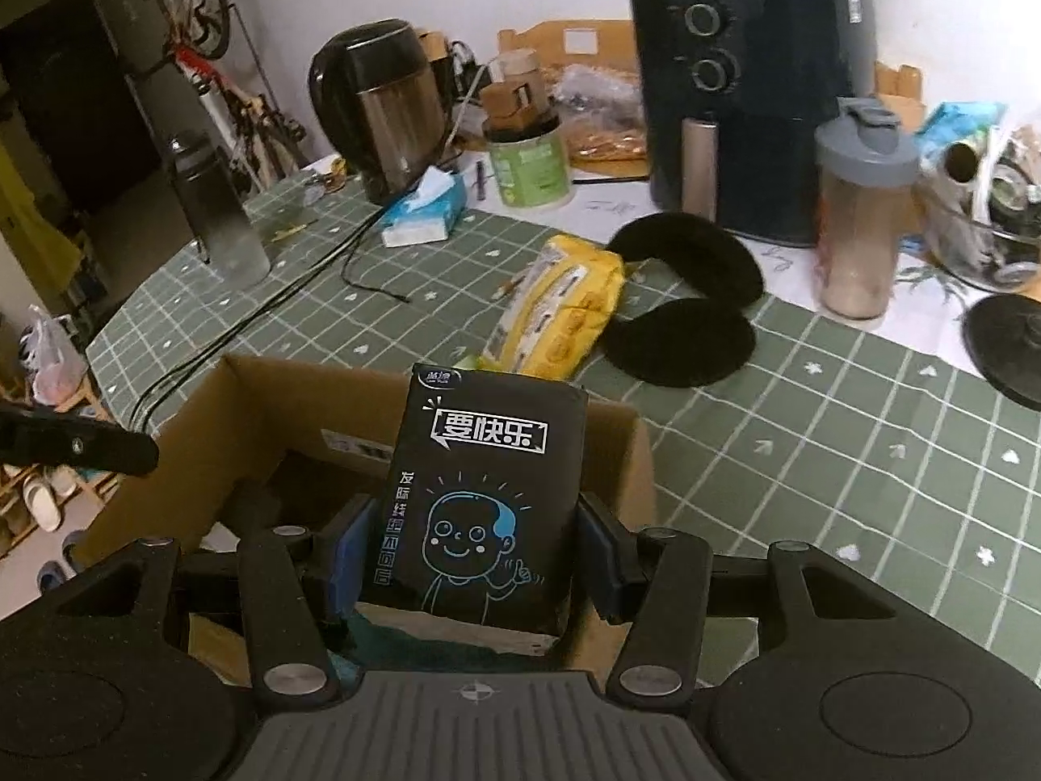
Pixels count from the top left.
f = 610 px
Q: In the camera image, which way does the gripper travel when it goes straight from the shaker bottle seen at column 862, row 220 over to the kettle: left or right?
A: Left.
Q: If the kettle gets picked up only if it is not farther from the camera than the black tissue pack, does the kettle get picked up?
A: No.
Q: Leaving out the nearer of the kettle and the black air fryer to the camera, is the black air fryer the one left?
A: No.
Q: If a laser pointer held at the black air fryer put its dot on the kettle, in which direction across the image was it shining, left or right?
A: Left.
Q: If the image were flipped vertically, which would be further left, the black air fryer or the black tissue pack?
A: The black tissue pack.
Q: If a report wrongly lists one of the black tissue pack or the tissue box seen at column 426, row 212 as the larger, which one does it list?
A: The black tissue pack.
